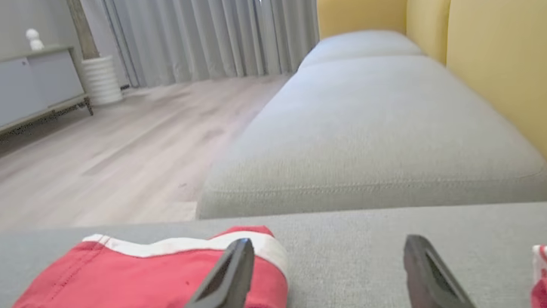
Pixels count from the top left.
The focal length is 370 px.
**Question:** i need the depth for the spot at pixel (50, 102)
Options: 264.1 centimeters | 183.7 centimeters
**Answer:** 264.1 centimeters

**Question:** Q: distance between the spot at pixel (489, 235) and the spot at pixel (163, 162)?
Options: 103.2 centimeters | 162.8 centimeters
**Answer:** 162.8 centimeters

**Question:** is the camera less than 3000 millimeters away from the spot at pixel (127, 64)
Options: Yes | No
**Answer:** No

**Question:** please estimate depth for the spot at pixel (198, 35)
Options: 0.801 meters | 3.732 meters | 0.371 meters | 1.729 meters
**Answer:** 3.732 meters

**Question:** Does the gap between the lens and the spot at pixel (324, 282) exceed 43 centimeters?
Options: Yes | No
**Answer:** No

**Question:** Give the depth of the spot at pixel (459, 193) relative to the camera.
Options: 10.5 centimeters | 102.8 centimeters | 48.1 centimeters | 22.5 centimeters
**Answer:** 48.1 centimeters

